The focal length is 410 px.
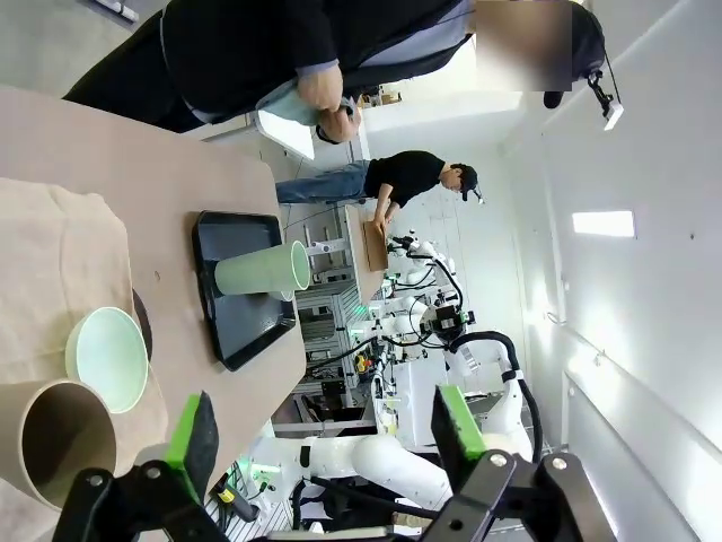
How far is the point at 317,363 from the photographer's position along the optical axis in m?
2.77

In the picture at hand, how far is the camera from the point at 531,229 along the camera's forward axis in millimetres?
4542

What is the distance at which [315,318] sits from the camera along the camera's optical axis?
3.06 meters

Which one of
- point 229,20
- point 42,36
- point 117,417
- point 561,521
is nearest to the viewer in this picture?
point 561,521

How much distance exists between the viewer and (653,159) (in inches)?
81.06

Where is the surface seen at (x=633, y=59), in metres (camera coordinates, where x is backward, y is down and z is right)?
(-1.991, -1.478, 1.881)

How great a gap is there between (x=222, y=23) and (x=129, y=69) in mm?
221

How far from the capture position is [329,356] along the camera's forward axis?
2.74m

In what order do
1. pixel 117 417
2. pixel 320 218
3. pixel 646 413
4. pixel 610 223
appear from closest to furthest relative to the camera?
1. pixel 117 417
2. pixel 646 413
3. pixel 610 223
4. pixel 320 218

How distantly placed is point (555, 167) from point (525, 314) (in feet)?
6.88

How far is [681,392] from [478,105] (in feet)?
11.88

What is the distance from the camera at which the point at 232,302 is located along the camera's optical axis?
780mm

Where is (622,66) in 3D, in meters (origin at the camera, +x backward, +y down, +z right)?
(-2.142, -1.496, 1.885)

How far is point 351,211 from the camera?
93.88 inches

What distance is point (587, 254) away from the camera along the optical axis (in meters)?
3.21

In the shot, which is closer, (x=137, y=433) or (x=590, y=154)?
(x=137, y=433)

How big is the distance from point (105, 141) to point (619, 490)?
3758mm

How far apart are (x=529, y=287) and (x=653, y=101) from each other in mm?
3141

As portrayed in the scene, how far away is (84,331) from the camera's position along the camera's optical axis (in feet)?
1.17

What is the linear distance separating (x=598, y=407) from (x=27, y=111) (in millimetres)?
3927

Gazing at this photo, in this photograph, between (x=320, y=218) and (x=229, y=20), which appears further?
(x=320, y=218)

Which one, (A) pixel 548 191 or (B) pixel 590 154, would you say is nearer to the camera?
(B) pixel 590 154

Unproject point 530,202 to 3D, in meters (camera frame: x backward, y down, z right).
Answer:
(-4.459, -0.908, 2.095)
